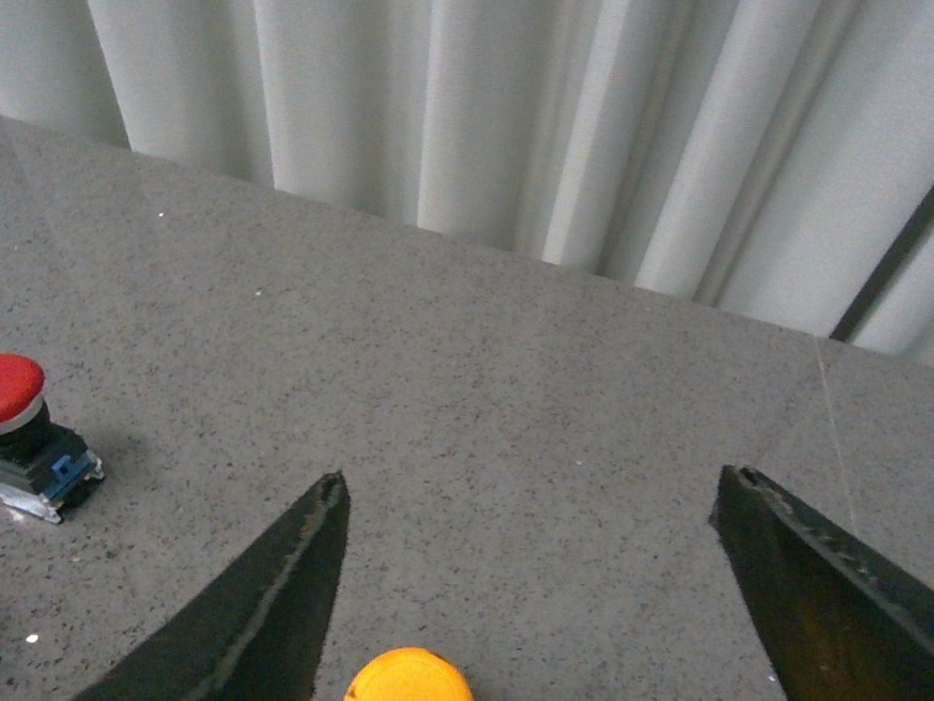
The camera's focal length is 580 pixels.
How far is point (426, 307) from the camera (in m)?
0.43
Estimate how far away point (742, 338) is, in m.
0.45
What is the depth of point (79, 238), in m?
0.45
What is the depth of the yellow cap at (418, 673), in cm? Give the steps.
Real size ≈ 3.2 cm
Opposite edges: (356, 673), (463, 673)
Size in the image = 463 - 356 = 107 px
Depth = focal length * real size / size in the image = 580 * 3.2 / 107 = 17.3 cm
